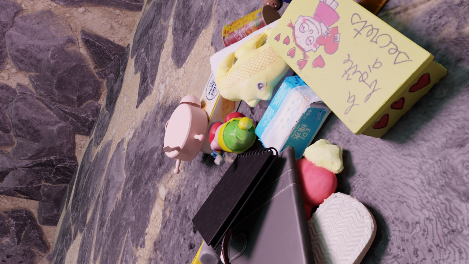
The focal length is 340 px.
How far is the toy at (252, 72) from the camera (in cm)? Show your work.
Edges: (219, 93), (282, 58)
True span: about 13.2 cm
Span in pixels = sqrt((282 - 219)^2 + (93 - 58)^2) = 72 px
Distance = focal length * true span / span in pixels = 340 * 13.2 / 72 = 62.3 cm
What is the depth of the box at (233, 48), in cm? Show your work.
Edges: (214, 78), (278, 19)
True span: about 17.8 cm
Span in pixels = sqrt((278 - 214)^2 + (78 - 19)^2) = 87 px
Distance = focal length * true span / span in pixels = 340 * 17.8 / 87 = 69.6 cm
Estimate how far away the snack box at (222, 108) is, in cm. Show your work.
Edges: (211, 73), (208, 153)
True span: about 19.7 cm
Span in pixels = sqrt((211 - 208)^2 + (153 - 73)^2) = 80 px
Distance = focal length * true span / span in pixels = 340 * 19.7 / 80 = 83.7 cm
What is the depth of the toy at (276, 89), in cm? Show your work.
Edges: (294, 71), (260, 107)
True span: about 9.4 cm
Span in pixels = sqrt((294 - 260)^2 + (107 - 71)^2) = 50 px
Distance = focal length * true span / span in pixels = 340 * 9.4 / 50 = 63.9 cm
